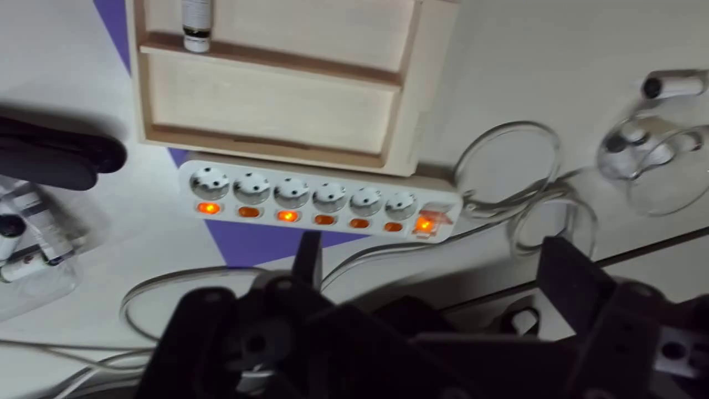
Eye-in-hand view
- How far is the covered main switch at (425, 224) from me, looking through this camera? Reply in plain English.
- The range from the camera to the covered main switch at (425, 224) is 491 millimeters.
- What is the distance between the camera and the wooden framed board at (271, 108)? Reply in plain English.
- Seen from the camera, the wooden framed board at (271, 108) lies at a depth of 421 millimeters.
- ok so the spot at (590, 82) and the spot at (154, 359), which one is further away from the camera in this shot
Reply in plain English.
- Of the spot at (590, 82) and the spot at (154, 359), the more remote from the camera is the spot at (590, 82).
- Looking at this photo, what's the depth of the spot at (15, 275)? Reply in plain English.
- The spot at (15, 275) has a depth from the camera of 458 millimeters.
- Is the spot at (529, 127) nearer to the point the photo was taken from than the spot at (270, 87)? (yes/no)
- no
